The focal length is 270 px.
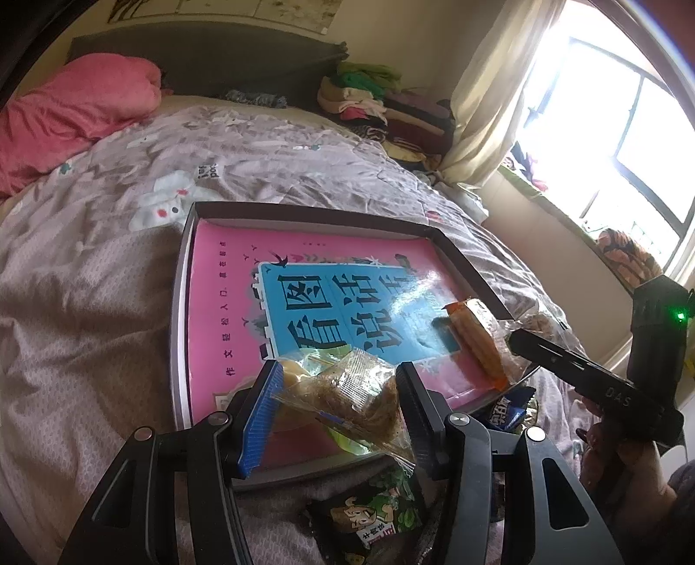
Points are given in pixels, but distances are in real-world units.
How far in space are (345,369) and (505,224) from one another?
1869 millimetres

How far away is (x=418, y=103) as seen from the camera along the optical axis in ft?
4.858

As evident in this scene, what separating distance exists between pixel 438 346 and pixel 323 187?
1.080 ft

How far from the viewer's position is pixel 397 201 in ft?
1.582

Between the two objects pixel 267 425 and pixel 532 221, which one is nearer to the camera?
pixel 267 425

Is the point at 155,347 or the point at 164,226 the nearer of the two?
the point at 155,347

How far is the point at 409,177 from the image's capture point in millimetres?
738

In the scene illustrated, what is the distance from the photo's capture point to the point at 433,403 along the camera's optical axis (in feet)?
0.286

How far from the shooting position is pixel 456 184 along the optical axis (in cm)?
138.6

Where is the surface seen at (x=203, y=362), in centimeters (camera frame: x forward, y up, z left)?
(14.5, -3.9, 8.4)

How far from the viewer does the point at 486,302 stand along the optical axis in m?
0.277

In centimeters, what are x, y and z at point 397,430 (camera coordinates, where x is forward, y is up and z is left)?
(10.1, -5.5, -2.3)

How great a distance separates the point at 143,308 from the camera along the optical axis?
13.8 cm

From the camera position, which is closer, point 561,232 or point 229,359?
point 229,359

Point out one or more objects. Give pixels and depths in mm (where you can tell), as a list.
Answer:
- pink blanket [74, 113]
- dark-rimmed shallow box [304, 214]: 266 mm
- orange-wrapped cake [478, 343]: 225 mm
- clear-wrapped brown crumbly cake [348, 391]

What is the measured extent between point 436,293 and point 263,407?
236 mm

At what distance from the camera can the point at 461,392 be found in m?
0.195

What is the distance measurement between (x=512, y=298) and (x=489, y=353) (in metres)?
0.155
